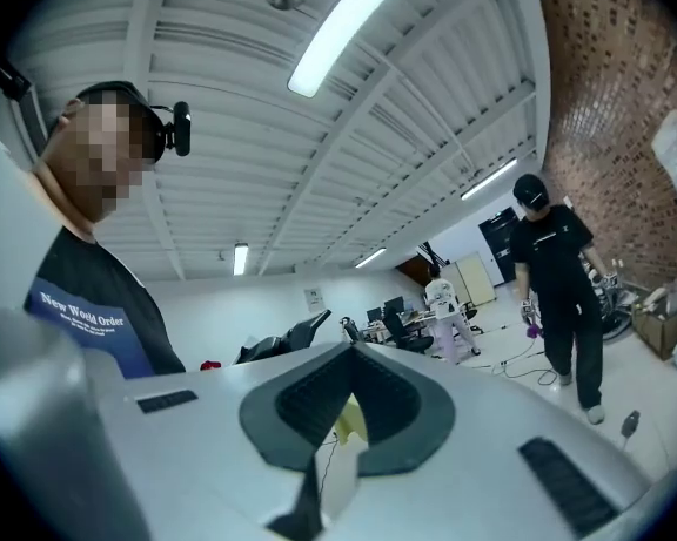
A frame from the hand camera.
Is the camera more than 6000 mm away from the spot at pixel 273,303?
no
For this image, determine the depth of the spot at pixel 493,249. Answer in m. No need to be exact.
approximately 5.43 m
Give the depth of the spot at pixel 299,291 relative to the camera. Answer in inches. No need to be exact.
approximately 180 in
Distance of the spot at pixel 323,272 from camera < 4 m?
no
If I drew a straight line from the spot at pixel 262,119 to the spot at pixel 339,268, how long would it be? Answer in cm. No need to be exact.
approximately 457 cm
